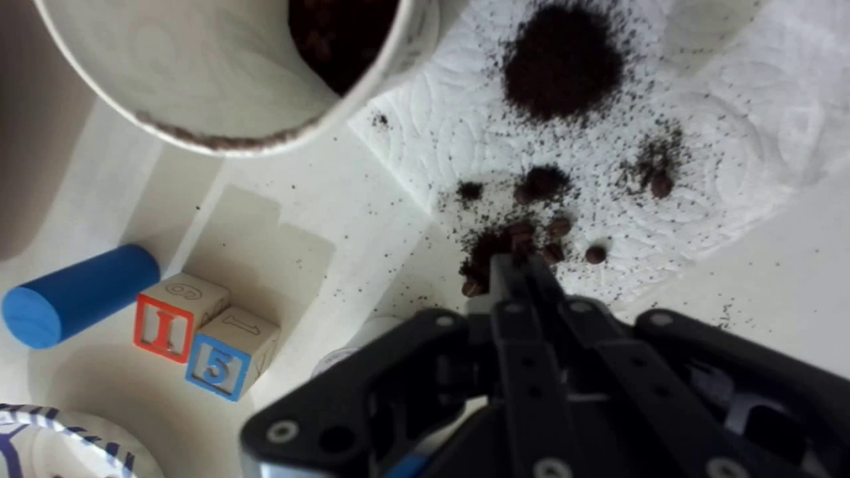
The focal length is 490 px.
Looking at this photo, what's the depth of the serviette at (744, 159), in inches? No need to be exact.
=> Depth: 8 inches.
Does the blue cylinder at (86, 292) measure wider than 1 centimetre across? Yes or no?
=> Yes.
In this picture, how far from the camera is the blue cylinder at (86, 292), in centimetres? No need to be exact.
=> 22 centimetres.
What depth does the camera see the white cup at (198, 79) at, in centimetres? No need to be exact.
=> Around 13 centimetres.
